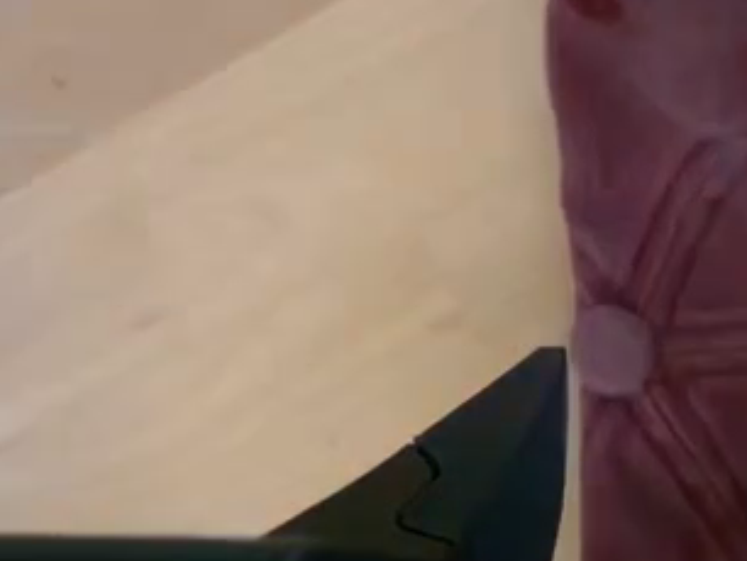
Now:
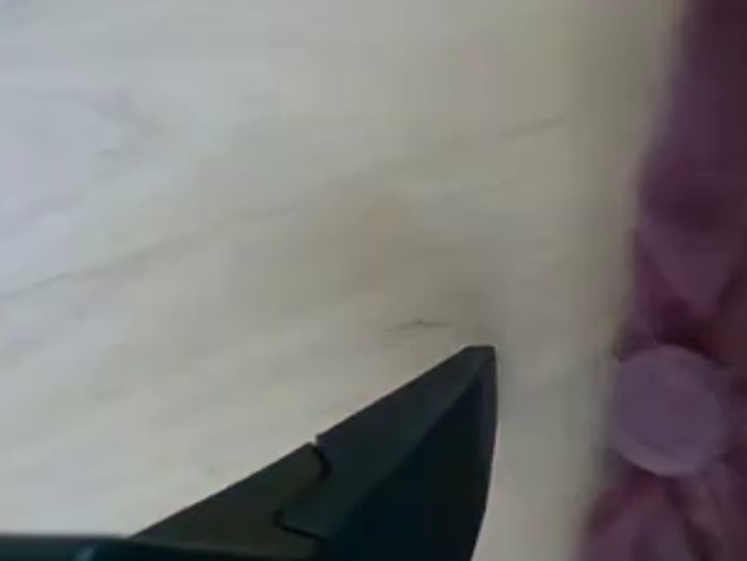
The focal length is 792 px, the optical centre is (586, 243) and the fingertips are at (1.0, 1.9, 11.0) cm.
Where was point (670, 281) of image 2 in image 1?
[598, 264]
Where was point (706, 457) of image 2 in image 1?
[639, 382]
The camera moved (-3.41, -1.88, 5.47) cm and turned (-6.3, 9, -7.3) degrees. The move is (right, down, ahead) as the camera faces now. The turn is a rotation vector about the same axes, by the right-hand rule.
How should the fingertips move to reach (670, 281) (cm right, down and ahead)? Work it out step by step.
Same point in image 1: (598, 264)
Lens distortion: small
With the camera's turn undone = (598, 264) rotated by (6.3, -9, 7.3) degrees = (476, 170)
Shift in x = 476 - 670 = -194 px
Pixels from centre = 476 - 586 = -110 px
Depth = (focal length * move right - pixels from centre * move ahead) / shift = (792 * (-3.41) - (-110) * 5.47) / (-194) = (-2700.72 - (-601.7)) / (-194) = -2099.02 / (-194) = 10.8 cm
Right of the camera = (x - centre x) * depth / focal length = (670 - 586) * 10.8 / 792 = 1.1 cm
Down from the camera = (y - centre y) * depth / focal length = (281 - 243) * 10.8 / 792 = 0.5 cm
Offset = (right, down, depth) - fingertips = (1.1, 0.5, 10.8) - (1.0, 1.9, 11.0) = (0.1, -1.4, -0.2) cm
Between the fingers? maybe
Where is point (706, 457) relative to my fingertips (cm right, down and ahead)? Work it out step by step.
Same point in image 1: (639, 382)
Lens distortion: small
With the camera's turn undone = (639, 382) rotated by (6.3, -9, 7.3) degrees = (502, 292)
Shift in x = 502 - 706 = -204 px
Pixels from centre = 502 - 586 = -84 px
Depth = (focal length * move right - pixels from centre * move ahead) / shift = (792 * (-3.41) - (-84) * 5.47) / (-204) = (-2700.72 - (-459.48)) / (-204) = -2241.24 / (-204) = 11.0 cm
Right of the camera = (x - centre x) * depth / focal length = (706 - 586) * 11.0 / 792 = 1.7 cm
Down from the camera = (y - centre y) * depth / focal length = (457 - 243) * 11.0 / 792 = 3.0 cm
Offset = (right, down, depth) - fingertips = (1.7, 3.0, 11.0) - (1.0, 1.9, 11.0) = (0.7, 1.1, 0.0) cm
Between the fingers? maybe
